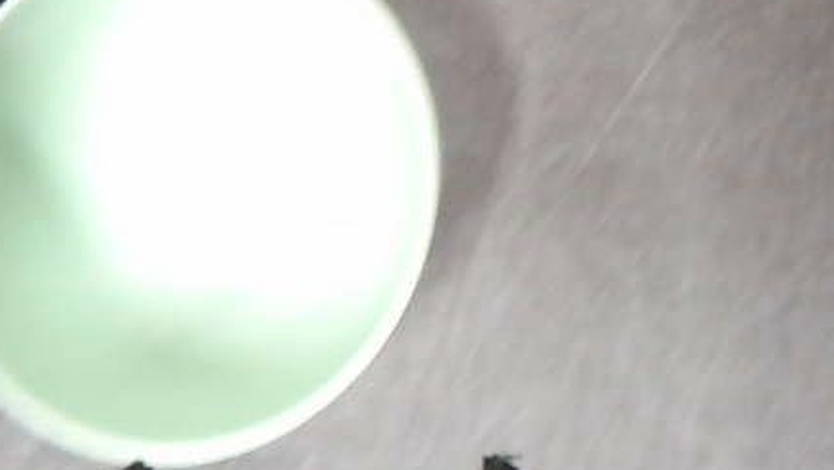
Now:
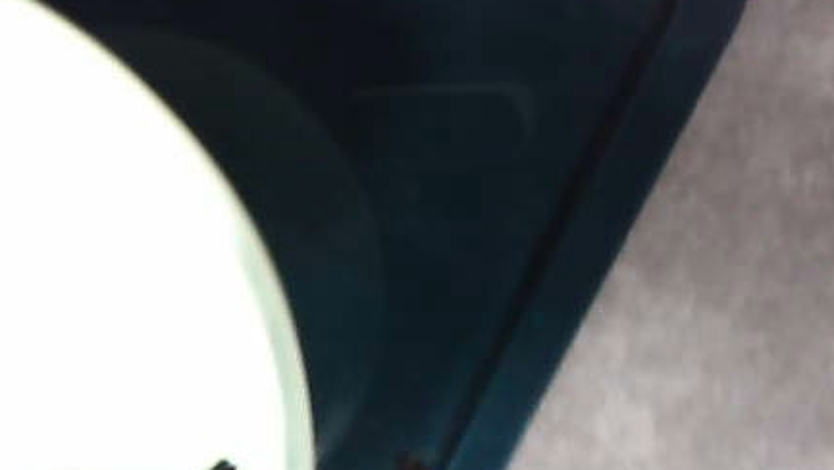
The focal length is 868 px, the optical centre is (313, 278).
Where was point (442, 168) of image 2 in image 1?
out of view
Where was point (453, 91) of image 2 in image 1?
out of view
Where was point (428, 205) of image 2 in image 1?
out of view
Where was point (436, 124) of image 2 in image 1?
out of view
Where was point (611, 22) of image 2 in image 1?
out of view
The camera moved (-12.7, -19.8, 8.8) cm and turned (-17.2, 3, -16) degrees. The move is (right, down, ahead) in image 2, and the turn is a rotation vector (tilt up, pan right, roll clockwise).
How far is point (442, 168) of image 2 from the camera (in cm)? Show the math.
In image 1: out of view, so can't triangulate
Depth by eye ≈ 15.3 cm
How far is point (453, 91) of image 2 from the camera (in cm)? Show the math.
In image 1: out of view, so can't triangulate
Depth by eye ≈ 15.1 cm
